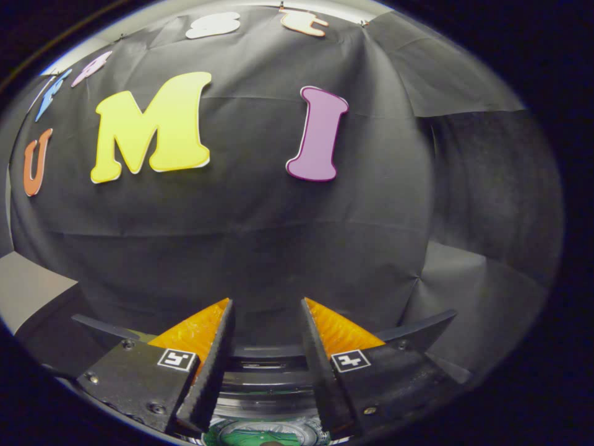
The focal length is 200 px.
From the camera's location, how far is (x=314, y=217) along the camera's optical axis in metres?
0.548

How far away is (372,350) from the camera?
0.070 metres

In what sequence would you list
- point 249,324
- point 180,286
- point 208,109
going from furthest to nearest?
point 249,324 → point 180,286 → point 208,109

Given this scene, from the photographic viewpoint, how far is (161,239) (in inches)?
17.06

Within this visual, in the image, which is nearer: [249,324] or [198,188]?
[198,188]

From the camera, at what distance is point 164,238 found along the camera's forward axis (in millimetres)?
435

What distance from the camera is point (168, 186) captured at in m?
0.396

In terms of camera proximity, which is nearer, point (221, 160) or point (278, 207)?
point (221, 160)

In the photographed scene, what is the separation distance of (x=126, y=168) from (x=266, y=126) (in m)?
0.373

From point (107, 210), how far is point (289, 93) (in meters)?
0.609

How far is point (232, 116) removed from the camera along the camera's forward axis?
1.270 ft

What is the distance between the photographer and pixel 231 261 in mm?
517

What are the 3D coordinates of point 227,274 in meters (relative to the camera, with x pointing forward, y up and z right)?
(0.526, -0.168, -0.195)

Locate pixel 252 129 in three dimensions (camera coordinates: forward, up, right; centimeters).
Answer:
(41.3, 25.3, -9.7)

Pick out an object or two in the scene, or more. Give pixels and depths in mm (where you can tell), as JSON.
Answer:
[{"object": "washing machine", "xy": [266, 365]}, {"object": "black cloth wall", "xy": [253, 235], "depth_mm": 512}]

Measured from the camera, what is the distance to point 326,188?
53.4 centimetres

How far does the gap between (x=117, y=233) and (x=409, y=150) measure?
0.864 metres

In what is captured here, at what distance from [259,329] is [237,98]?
844mm
